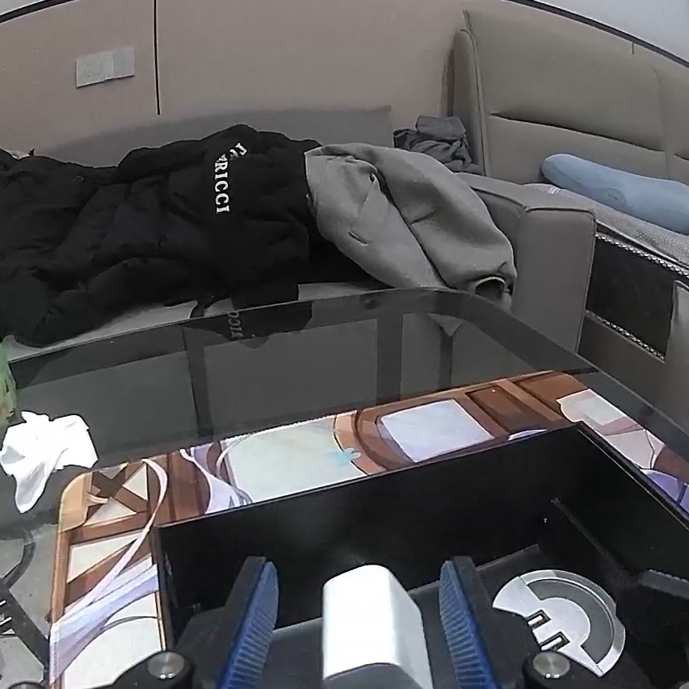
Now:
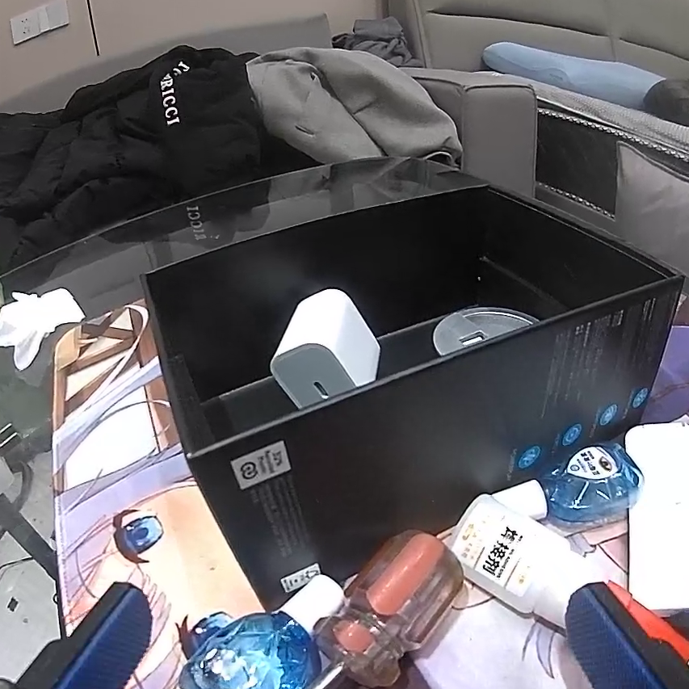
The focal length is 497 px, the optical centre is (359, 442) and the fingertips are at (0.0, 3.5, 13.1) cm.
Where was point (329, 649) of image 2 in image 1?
out of view
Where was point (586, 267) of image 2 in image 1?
[662, 545]
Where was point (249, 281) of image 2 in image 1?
[286, 531]
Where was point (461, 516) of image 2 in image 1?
out of view
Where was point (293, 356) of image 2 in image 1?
[351, 675]
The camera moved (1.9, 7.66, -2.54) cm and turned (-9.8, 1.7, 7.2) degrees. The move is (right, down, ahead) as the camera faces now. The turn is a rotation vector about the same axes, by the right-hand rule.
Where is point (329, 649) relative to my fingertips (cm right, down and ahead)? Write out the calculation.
Same point in image 1: out of view, so can't triangulate
Estimated depth ~ 12.3 cm
Right of the camera ~ -0.8 cm
Down from the camera ~ 5.5 cm
Offset = (right, down, depth) - fingertips = (-0.8, 5.5, 12.3) - (0.0, 3.5, 13.1) = (-0.8, 2.0, -0.8) cm
Between the fingers? maybe
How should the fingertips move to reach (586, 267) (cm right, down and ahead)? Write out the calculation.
Same point in image 1: (662, 545)
Lens distortion: too large to triangulate
Estimated depth ~ 18.8 cm
Right of the camera ~ 9.8 cm
Down from the camera ~ -7.5 cm
Offset = (right, down, depth) - fingertips = (9.8, -7.5, 18.8) - (0.0, 3.5, 13.1) = (9.8, -11.0, 5.7) cm
Between the fingers? no
